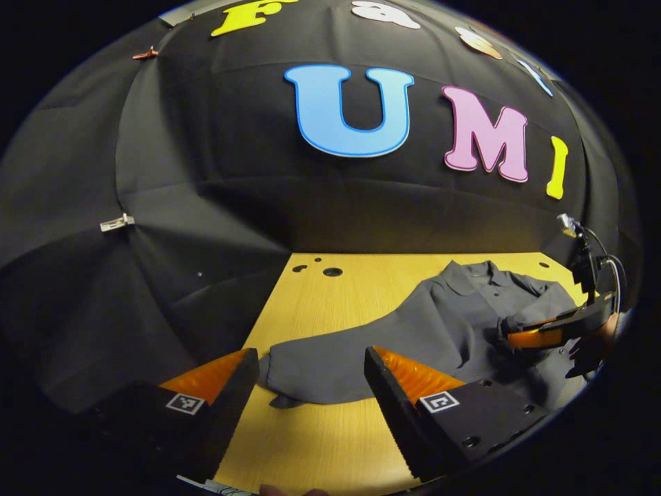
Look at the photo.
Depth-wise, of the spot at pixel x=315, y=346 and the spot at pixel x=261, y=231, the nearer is the spot at pixel x=315, y=346.
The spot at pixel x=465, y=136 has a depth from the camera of 46.0 cm.
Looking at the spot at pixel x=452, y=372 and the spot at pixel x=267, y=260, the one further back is the spot at pixel x=267, y=260.
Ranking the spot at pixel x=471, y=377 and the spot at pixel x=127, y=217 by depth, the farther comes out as the spot at pixel x=127, y=217.
